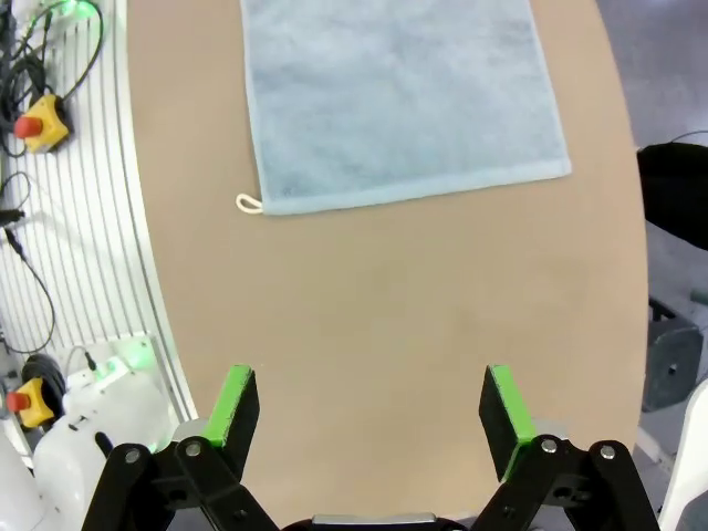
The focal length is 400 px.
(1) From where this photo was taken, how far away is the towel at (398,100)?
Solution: 16 inches.
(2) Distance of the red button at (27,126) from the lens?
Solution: 17 inches.
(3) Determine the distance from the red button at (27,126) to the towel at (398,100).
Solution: 22 inches.
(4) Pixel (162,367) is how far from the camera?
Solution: 23 inches.
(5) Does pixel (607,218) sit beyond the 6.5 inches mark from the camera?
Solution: Yes.
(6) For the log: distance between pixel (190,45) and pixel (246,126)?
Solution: 5 inches.
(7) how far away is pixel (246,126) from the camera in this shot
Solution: 16 inches.
